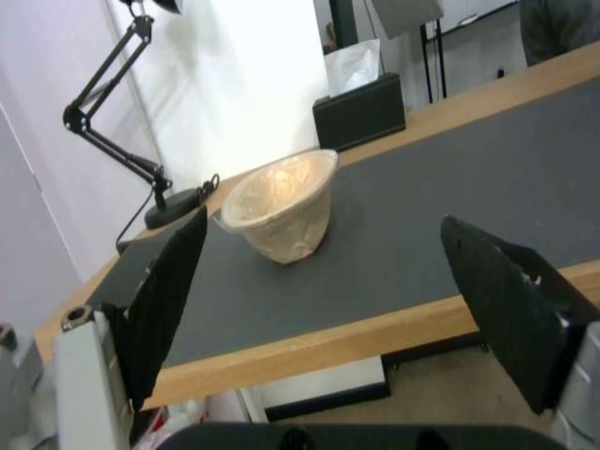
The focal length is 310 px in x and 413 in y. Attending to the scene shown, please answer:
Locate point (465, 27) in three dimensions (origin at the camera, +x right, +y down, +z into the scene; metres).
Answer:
(1.333, -1.204, 2.429)

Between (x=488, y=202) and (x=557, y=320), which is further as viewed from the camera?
(x=488, y=202)

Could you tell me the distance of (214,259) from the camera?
470 mm

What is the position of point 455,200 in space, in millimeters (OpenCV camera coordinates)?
(188, -24, 366)

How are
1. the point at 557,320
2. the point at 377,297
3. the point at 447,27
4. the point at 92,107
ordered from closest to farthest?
the point at 557,320 → the point at 377,297 → the point at 92,107 → the point at 447,27

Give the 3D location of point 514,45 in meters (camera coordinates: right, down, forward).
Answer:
(1.763, -1.119, 2.481)

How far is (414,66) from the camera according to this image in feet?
8.380

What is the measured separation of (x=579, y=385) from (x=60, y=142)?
1.184 metres

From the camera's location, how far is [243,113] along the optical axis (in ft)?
2.820

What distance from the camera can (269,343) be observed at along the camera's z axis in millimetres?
289

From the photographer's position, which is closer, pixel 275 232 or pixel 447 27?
pixel 275 232

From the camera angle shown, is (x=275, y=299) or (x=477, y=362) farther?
(x=477, y=362)

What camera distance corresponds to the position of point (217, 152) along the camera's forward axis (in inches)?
35.32

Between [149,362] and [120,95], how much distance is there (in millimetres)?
951

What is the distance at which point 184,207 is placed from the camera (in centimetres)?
73.7

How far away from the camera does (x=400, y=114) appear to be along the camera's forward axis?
669mm

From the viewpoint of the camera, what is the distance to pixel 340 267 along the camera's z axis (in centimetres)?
33.9

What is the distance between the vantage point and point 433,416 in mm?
1044

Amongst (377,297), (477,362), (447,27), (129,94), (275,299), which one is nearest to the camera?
(377,297)

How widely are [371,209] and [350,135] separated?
0.301 m

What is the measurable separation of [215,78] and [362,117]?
1.397 feet

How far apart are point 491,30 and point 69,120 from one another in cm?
293.0

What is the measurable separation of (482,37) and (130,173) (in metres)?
2.761
